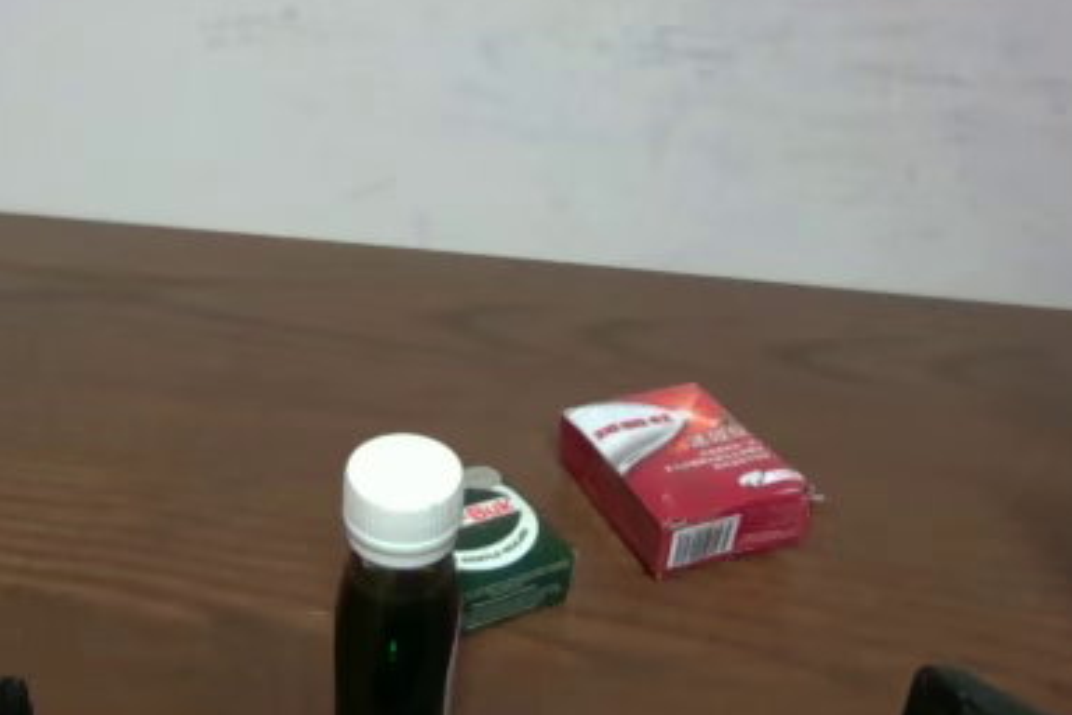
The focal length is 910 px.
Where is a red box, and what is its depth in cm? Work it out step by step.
Pixel: (699, 492)
Opposite edges: (591, 499), (773, 454)
Apparent size = sqrt((773 - 591)^2 + (499 - 454)^2) = 187 px
True size ≈ 7.5 cm
Distance from the camera = focal length * true size / apparent size = 910 * 7.5 / 187 = 36.5 cm
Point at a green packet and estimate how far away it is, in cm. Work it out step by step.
Pixel: (512, 551)
Opposite edges: (506, 483), (522, 614)
Apparent size = sqrt((522 - 506)^2 + (614 - 483)^2) = 132 px
True size ≈ 4.9 cm
Distance from the camera = focal length * true size / apparent size = 910 * 4.9 / 132 = 33.8 cm
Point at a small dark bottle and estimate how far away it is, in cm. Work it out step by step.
Pixel: (400, 481)
Opposite edges: (336, 624), (459, 626)
Apparent size = sqrt((459 - 336)^2 + (626 - 624)^2) = 123 px
True size ≈ 3.1 cm
Distance from the camera = focal length * true size / apparent size = 910 * 3.1 / 123 = 22.9 cm
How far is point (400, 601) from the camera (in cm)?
21.9
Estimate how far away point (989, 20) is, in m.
0.51
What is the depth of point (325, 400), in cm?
45.2
